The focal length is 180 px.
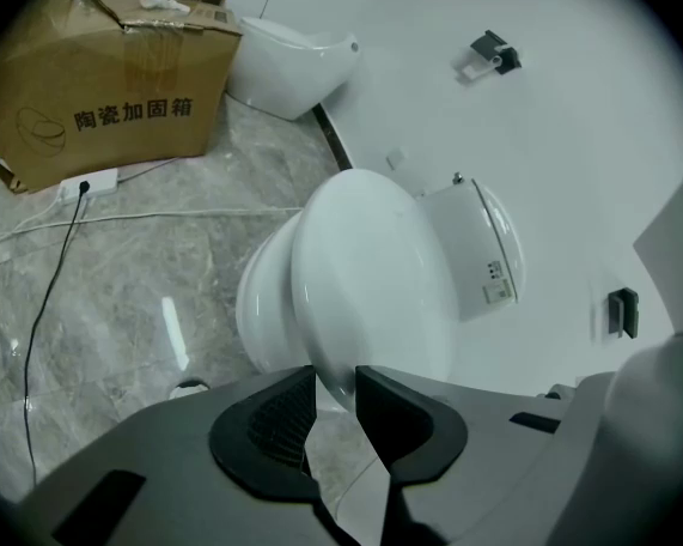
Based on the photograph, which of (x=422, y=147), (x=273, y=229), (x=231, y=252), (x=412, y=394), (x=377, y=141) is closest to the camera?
(x=412, y=394)

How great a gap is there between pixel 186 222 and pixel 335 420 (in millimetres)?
881

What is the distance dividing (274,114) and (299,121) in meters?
0.210

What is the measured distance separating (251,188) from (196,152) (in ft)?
0.854

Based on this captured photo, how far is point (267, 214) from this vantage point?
66.2 centimetres

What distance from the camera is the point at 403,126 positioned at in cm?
76.1

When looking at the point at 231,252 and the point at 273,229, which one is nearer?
the point at 231,252

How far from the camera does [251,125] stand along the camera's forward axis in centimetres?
72.9

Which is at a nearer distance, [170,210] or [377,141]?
[170,210]

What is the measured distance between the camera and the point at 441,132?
65.1 cm

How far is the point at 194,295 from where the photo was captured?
0.426 meters

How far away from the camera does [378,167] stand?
91.3 centimetres

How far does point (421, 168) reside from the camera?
761 mm

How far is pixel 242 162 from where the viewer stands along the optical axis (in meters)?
0.644

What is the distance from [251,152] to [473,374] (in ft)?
4.840

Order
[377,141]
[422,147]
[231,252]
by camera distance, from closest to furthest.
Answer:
[231,252] → [422,147] → [377,141]

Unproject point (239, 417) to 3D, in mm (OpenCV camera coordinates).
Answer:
(-33, 47, 44)

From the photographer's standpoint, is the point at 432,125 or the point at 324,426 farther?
the point at 432,125

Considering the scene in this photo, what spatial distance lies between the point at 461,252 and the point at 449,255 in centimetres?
3.5

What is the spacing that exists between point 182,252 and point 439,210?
76.0 centimetres

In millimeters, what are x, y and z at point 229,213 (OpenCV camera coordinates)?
(-394, -212, 559)

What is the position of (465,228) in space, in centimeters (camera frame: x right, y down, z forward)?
(34.3, -12.5, 44.3)

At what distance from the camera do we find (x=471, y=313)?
45.0 centimetres
